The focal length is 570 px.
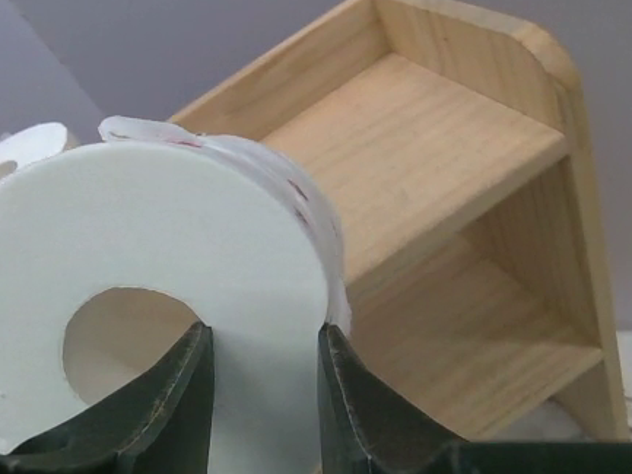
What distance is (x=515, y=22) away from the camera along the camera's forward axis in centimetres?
31.9

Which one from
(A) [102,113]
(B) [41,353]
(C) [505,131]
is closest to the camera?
(B) [41,353]

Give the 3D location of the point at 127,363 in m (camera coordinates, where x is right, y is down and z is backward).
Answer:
(-0.049, 0.033, -0.145)

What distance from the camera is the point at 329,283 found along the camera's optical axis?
0.144 metres

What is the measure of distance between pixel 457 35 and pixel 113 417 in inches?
13.24

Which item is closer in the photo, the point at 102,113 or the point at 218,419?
the point at 218,419

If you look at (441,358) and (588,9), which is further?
(441,358)

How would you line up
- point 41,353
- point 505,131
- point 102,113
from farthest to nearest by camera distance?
point 102,113, point 505,131, point 41,353

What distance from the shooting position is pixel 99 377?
5.52 inches

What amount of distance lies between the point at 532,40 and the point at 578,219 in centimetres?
11.8

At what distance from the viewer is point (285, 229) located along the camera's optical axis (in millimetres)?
136

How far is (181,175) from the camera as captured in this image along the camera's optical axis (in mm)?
130

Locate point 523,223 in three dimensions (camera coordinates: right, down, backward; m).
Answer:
(0.157, -0.010, -0.440)

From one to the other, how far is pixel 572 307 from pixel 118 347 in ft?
1.305

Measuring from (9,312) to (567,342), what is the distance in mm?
438

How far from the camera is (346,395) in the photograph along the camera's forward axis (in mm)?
93

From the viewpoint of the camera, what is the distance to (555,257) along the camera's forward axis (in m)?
0.424

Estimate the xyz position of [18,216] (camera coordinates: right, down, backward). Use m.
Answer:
(-0.068, -0.005, -0.127)

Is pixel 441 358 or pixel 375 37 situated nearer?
pixel 375 37

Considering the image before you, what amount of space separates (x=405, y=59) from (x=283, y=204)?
34.4cm

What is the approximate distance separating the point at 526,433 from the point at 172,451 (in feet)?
2.113

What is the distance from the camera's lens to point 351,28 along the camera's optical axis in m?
0.443

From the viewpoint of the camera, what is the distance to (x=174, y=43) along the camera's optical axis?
559mm
